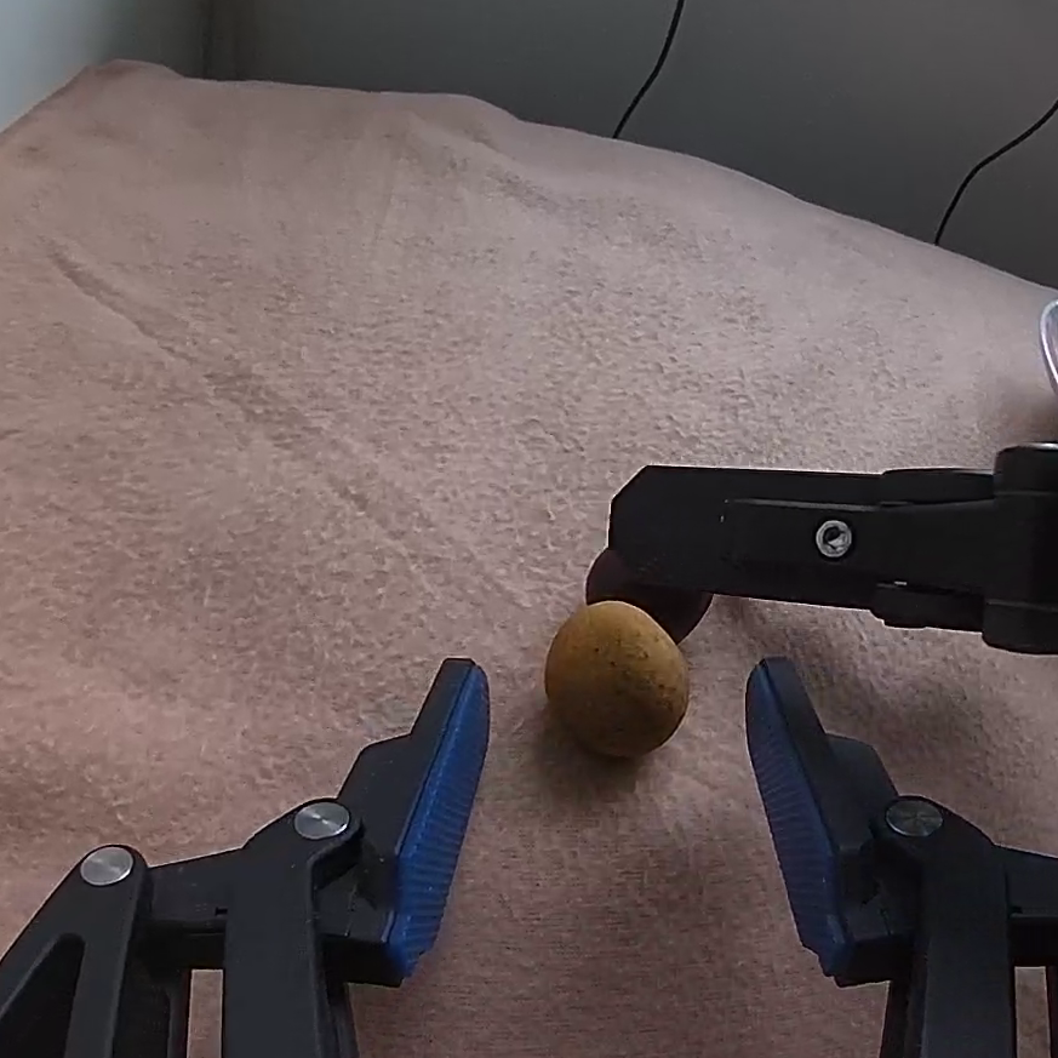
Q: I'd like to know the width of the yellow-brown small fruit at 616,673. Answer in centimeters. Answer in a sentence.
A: I'd put it at 2.6 centimeters.
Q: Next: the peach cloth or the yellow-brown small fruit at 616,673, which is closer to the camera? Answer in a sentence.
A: That's the yellow-brown small fruit.
